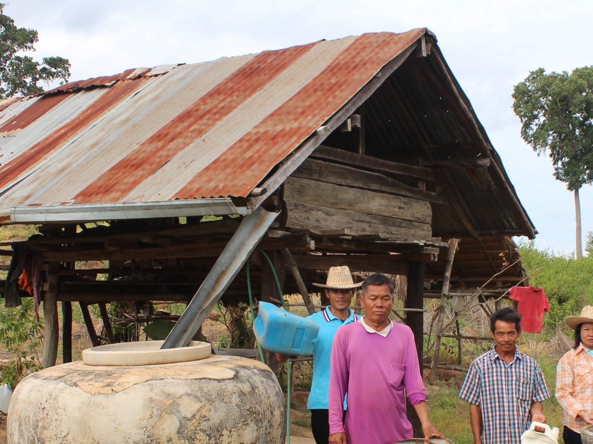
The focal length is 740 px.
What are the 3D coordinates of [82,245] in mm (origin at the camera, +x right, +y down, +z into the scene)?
(-2562, 297, 9221)

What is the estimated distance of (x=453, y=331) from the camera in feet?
56.9

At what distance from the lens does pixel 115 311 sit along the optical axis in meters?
14.2

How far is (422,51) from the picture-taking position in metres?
7.14

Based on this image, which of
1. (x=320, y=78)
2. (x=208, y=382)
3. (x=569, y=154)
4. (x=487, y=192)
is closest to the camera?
(x=208, y=382)

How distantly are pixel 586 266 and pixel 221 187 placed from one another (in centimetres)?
1778

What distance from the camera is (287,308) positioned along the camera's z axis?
790 centimetres

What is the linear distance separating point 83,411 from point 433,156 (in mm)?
5767

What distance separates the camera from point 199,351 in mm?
4841

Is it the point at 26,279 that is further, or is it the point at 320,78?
the point at 26,279

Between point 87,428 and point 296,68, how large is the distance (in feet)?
15.0

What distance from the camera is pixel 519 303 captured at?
12250 mm

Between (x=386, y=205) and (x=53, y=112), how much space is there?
4379 mm

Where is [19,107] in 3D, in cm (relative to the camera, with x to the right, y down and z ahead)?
(-374, -153, 1064)

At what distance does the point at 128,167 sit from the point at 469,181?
4.51 metres

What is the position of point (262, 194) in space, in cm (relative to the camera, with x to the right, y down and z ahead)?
(-24, -19, 532)

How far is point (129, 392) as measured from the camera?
165 inches

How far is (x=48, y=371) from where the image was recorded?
4701 millimetres

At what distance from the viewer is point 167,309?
18.7 metres

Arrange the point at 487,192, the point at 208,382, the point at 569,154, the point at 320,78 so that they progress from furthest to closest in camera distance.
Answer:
the point at 569,154 > the point at 487,192 > the point at 320,78 > the point at 208,382

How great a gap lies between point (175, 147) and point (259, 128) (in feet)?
2.79

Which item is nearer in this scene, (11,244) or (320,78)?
(320,78)
